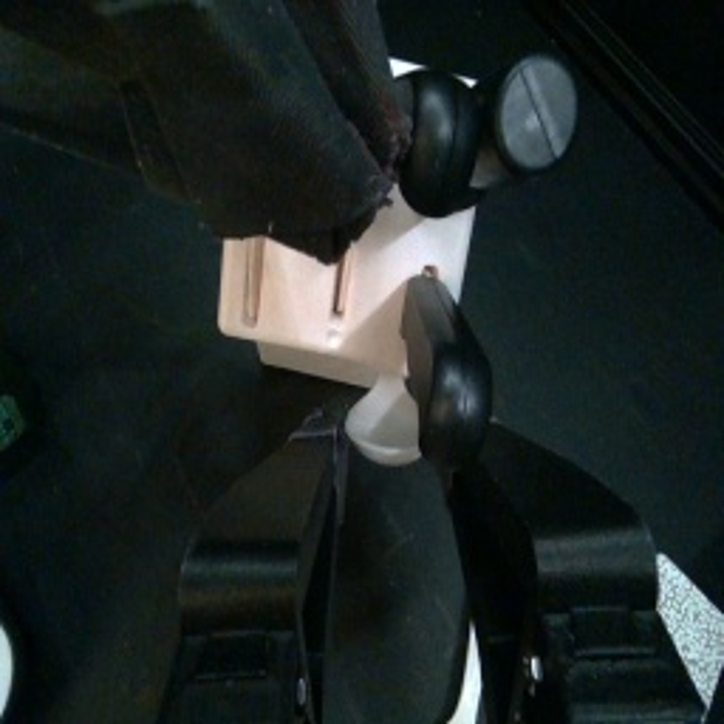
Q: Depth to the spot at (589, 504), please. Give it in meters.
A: Around 0.078 meters.
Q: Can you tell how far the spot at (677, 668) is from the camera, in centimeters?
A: 6.6 centimeters.
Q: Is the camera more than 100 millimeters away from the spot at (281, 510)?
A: No.
